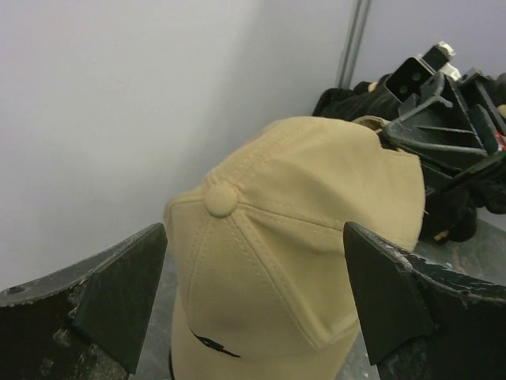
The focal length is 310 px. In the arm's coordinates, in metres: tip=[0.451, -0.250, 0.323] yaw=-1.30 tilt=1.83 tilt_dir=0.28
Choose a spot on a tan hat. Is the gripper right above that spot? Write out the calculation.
Tan hat: pixel (266, 312)
Going straight down, the gripper lands at: (252, 250)
Gap right in the image ≈ 0.009 m
Gap up in the image ≈ -0.011 m
Image right, in the arm's axes = (cos(yaw), sin(yaw)) = (cos(-1.30), sin(-1.30)) = (0.267, -0.964)
Image up, in the arm's axes = (-sin(yaw), cos(yaw)) = (0.964, 0.267)
Move = gap right × image right + gap up × image up = 0.009 × (0.267, -0.964) + (-0.011) × (0.964, 0.267) = (-0.008, -0.012) m
Target = tip + move = (0.451, -0.250) + (-0.008, -0.012) = (0.443, -0.262) m
Distance to move = √((-0.008)² + (-0.012)²) = 0.014 m
Lined up (within 0.02 m)? 0.014 < 0.02, so yes
